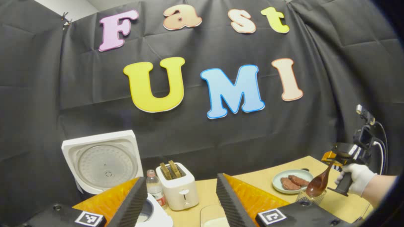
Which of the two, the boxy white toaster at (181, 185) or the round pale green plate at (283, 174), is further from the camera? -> The round pale green plate.
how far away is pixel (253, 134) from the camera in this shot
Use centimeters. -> Approximately 92.9 centimeters.
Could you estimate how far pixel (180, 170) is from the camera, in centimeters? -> Approximately 69.2 centimeters.
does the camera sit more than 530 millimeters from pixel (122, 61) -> Yes.
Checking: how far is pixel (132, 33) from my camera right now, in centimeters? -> Approximately 82.7 centimeters.
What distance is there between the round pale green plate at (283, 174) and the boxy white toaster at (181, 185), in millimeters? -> Approximately 543 millimeters.
